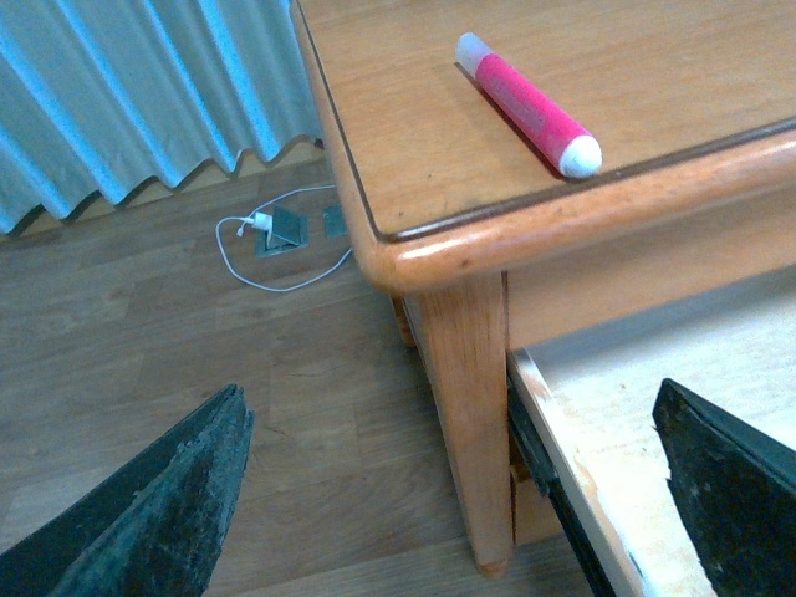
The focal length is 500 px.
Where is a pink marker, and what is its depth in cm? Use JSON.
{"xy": [530, 105], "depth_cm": 19.7}
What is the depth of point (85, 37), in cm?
98.7
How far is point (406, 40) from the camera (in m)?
0.31
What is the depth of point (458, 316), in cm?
21.4
